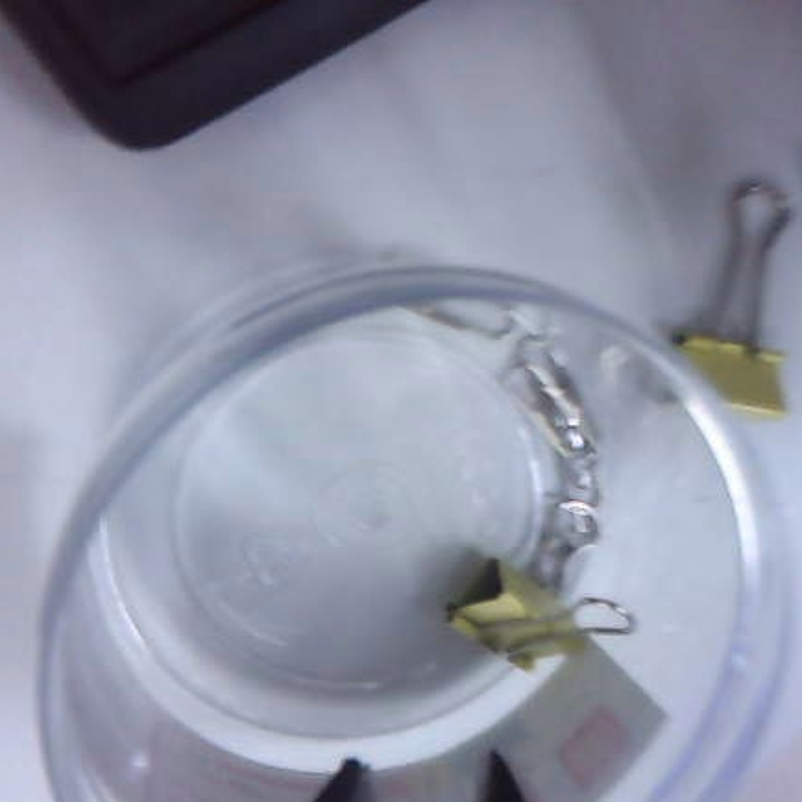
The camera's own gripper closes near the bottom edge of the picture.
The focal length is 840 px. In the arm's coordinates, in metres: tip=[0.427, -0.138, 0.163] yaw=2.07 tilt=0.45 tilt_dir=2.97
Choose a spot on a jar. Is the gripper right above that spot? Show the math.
Jar: at (405, 592)
Going straight down, the gripper lands at: (354, 572)
Gap right in the image ≈ 0.010 m
Gap up in the image ≈ -0.005 m
Image right, in the arm's axes = (cos(yaw), sin(yaw)) = (cos(2.07), sin(2.07)) = (-0.479, 0.878)
Image up, in the arm's axes = (-sin(yaw), cos(yaw)) = (-0.878, -0.479)
Move = gap right * image right + gap up * image up = 0.010 * (-0.479, 0.878) + (-0.005) * (-0.878, -0.479) = (0.000, 0.011) m
Target = tip + move = (0.427, -0.138) + (0.000, 0.011) = (0.427, -0.127) m
Length of the move = sqrt(0.000^2 + 0.011^2) = 0.011 m
Lined up (within 0.02 m)? 0.011 < 0.02, so yes
